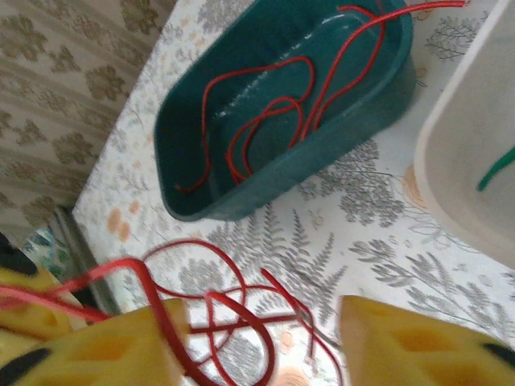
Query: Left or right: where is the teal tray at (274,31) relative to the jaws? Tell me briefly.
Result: The teal tray is positioned to the gripper's right.
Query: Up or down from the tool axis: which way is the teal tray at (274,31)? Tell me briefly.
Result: Go up.
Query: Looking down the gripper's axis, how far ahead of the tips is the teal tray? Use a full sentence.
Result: Measured along the approach axis, the fingertips are short of the teal tray by 265 mm.
